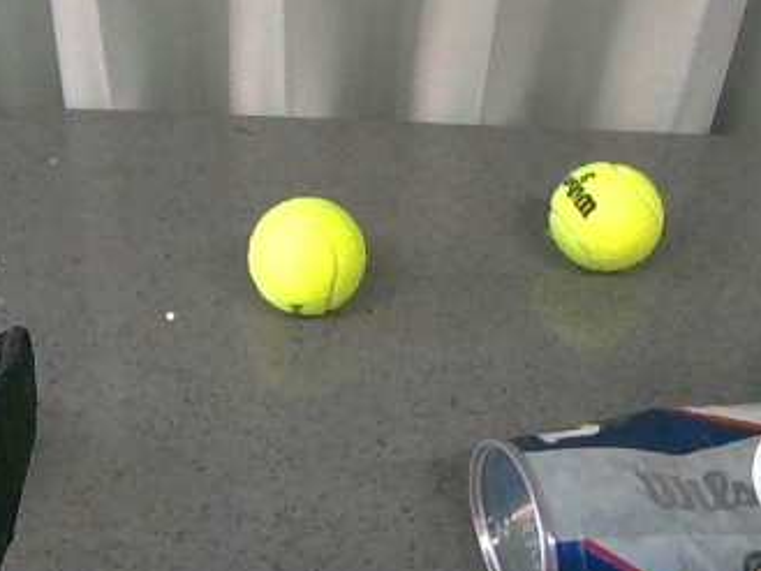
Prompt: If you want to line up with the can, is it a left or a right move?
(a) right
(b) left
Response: a

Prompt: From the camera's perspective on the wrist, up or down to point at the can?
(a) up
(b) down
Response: b

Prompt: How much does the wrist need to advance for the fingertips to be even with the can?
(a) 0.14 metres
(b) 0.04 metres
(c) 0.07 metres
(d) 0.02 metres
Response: a

